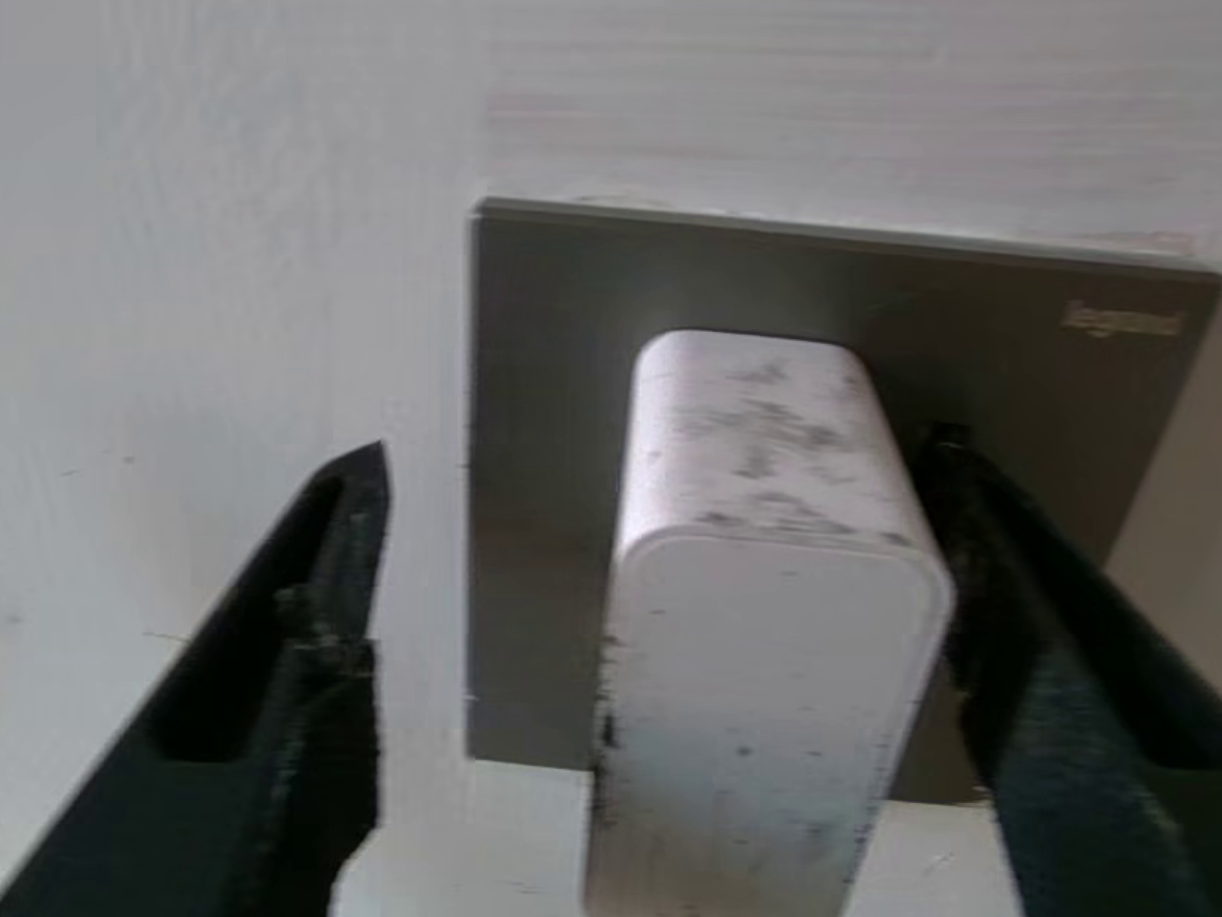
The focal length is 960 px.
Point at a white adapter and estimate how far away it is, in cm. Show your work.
Pixel: (778, 619)
Opposite edges: (606, 628), (932, 663)
Size in pixels = √((932 − 606)² + (663 − 628)²) = 328 px
Physical size ≈ 2.9 cm
Depth = focal length × physical size ÷ size in pixels = 960 × 2.9 ÷ 328 = 8.5 cm
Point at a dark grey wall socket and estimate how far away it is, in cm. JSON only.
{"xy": [1027, 342], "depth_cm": 11.4}
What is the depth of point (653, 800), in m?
0.097
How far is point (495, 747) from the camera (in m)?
0.155
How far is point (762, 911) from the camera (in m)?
0.106
